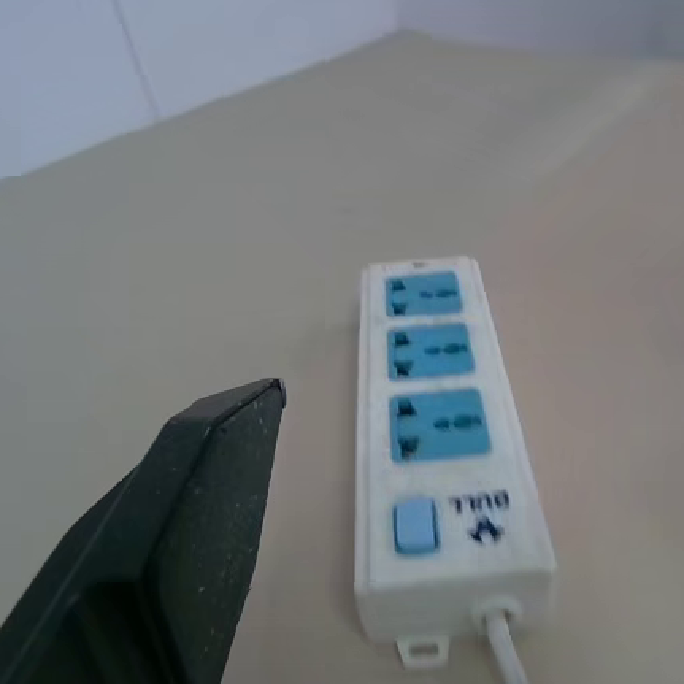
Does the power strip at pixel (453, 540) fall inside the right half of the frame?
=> Yes
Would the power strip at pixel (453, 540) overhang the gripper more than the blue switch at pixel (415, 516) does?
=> Yes
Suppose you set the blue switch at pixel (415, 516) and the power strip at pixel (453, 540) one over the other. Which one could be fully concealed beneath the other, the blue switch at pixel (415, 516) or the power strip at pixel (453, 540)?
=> The blue switch
